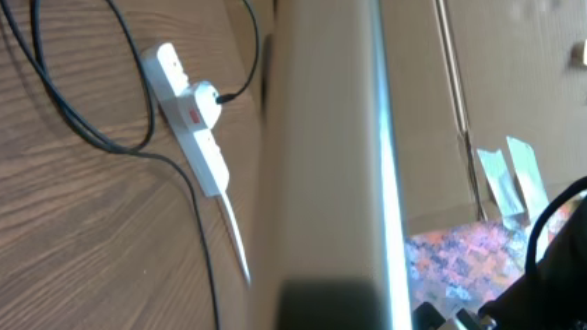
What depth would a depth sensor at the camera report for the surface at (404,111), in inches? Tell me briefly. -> 39.1 in, roughly.
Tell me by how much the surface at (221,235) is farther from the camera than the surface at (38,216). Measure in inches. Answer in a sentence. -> The surface at (221,235) sits 12.2 in further back.
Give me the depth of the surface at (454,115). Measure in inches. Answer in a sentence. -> The depth is 38.7 in.
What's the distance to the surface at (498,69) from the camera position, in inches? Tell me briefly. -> 37.3 in from the camera.
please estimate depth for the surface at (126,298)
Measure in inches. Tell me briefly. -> Somewhere near 16.2 in.
